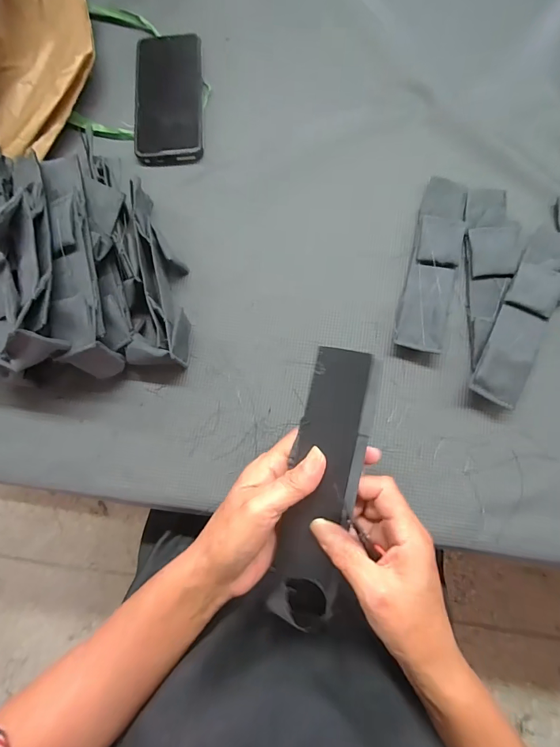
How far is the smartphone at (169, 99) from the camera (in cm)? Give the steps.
Opposite edges: (169, 35), (169, 165)
Actual size across the line of sight: about 15.1 cm
Size in pixels = 165 - 35 = 130 px
Focal length: about 390 px
Distance from the camera = focal length * actual size / size in pixels = 390 * 15.1 / 130 = 45.3 cm
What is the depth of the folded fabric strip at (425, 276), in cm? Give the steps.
Opposite edges: (450, 180), (413, 350)
Actual size across the line of sight: about 18.1 cm
Size in pixels = sqrt((450 - 413)^2 + (350 - 180)^2) = 174 px
Distance from the camera = focal length * actual size / size in pixels = 390 * 18.1 / 174 = 40.6 cm
